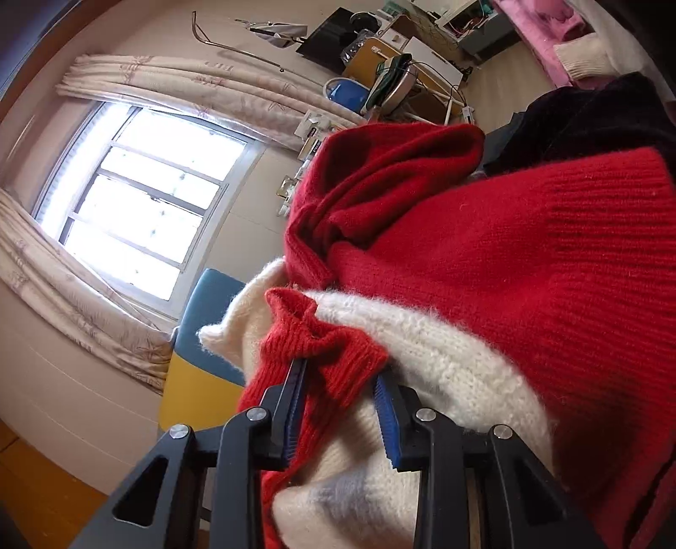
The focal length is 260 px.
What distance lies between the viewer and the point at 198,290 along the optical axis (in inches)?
37.01

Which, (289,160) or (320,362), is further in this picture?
(289,160)

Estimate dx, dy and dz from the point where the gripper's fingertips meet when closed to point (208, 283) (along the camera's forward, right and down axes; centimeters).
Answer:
(82.0, -51.2, -8.5)

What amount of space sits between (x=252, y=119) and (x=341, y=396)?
1429 mm

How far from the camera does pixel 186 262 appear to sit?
115.1 cm

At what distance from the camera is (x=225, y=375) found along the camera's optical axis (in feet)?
2.95

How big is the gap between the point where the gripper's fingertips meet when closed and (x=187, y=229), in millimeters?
1361

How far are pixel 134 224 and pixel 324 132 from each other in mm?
1094

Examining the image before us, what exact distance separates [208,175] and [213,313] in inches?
31.71

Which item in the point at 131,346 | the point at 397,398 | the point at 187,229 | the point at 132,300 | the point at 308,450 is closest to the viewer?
the point at 397,398

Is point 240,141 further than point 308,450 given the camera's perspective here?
Yes

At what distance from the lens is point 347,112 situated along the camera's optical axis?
1.10m

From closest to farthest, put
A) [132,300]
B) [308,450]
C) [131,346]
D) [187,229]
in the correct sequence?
[308,450], [131,346], [132,300], [187,229]

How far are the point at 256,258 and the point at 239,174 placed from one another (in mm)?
498

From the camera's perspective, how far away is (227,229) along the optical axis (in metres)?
1.20

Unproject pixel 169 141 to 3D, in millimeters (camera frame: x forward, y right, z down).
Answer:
(1077, -973, -899)

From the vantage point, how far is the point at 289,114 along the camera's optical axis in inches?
42.19

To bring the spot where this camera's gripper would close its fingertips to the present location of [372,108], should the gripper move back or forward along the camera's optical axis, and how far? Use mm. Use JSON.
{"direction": "forward", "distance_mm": 887}

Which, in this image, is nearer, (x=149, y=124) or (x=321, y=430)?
(x=321, y=430)

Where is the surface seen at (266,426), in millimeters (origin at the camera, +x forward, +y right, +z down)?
(73, -22, 41)

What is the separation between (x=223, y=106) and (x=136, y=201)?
687mm

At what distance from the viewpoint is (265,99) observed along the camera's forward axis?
3.307ft

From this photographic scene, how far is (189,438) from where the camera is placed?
0.06m

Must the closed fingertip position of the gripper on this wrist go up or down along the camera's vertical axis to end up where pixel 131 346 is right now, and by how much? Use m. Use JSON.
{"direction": "down", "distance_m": 0.179}

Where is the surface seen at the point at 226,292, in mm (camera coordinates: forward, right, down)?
(951, -428, -13)

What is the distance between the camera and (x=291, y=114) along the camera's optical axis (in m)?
1.07

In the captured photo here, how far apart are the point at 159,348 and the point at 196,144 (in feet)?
3.69
